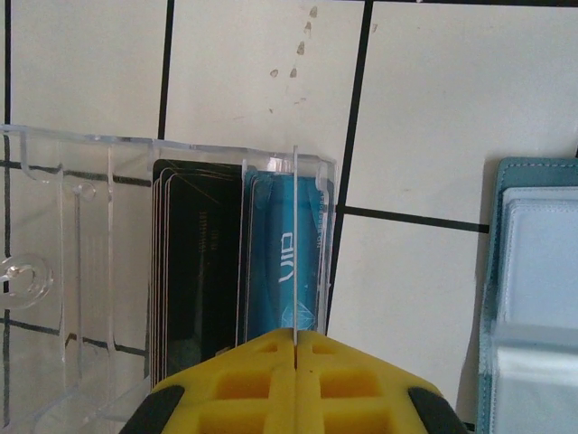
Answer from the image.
The scene depth at the surface at column 18, row 228 is 8.5in.
The camera is separated from the surface at column 230, row 133 by 7.2in.
Measured from the camera, the surface at column 327, row 241 is 7.0in away.
